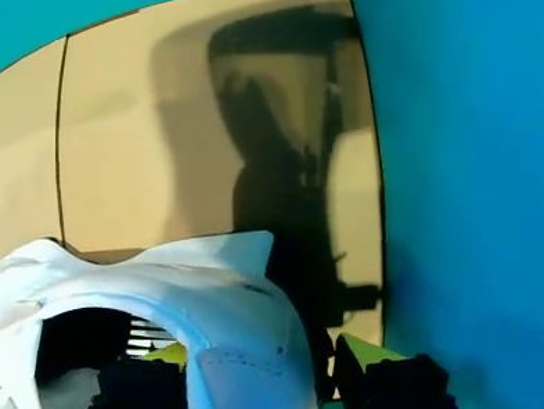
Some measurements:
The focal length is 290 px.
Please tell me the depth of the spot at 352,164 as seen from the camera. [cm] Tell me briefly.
Depth: 16 cm.
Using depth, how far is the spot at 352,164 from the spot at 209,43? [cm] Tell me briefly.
I'd say 12 cm.
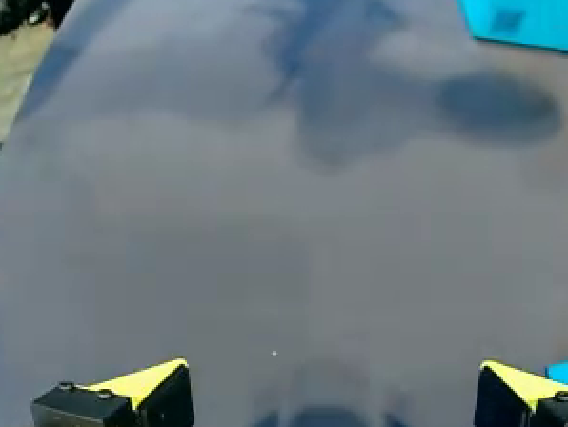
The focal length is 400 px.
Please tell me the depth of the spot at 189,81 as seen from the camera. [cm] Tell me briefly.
Depth: 46 cm.
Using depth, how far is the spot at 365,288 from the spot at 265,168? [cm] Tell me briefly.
I'd say 15 cm.
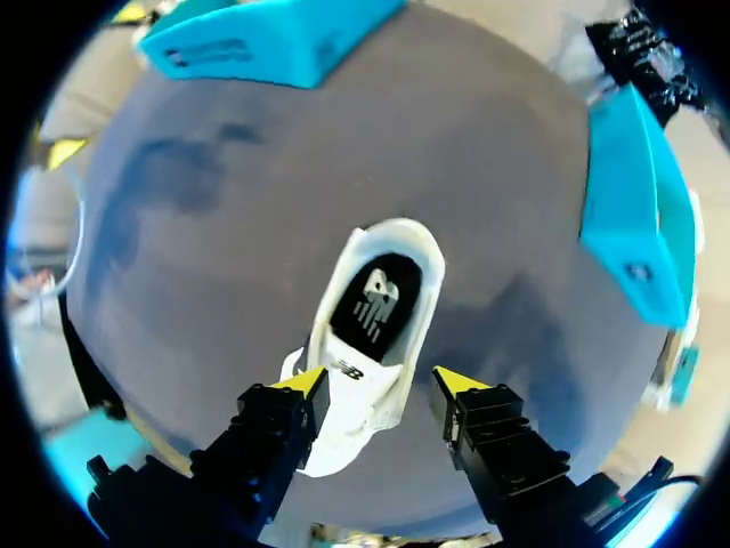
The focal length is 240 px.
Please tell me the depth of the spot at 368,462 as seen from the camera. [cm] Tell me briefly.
Depth: 26 cm.
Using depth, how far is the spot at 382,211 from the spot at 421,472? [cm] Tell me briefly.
I'd say 36 cm.
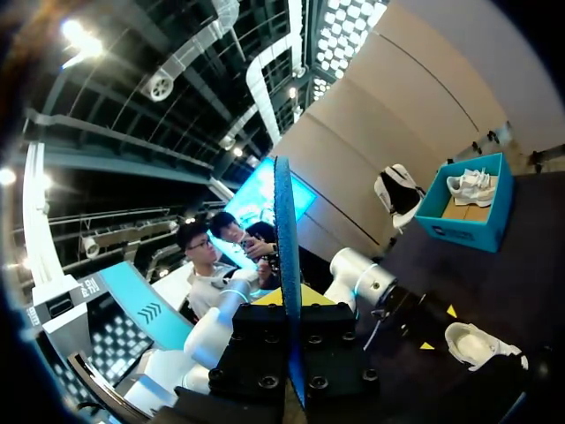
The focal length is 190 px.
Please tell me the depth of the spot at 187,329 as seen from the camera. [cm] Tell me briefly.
Depth: 181 cm.
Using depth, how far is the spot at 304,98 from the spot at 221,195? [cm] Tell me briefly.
I'd say 527 cm.
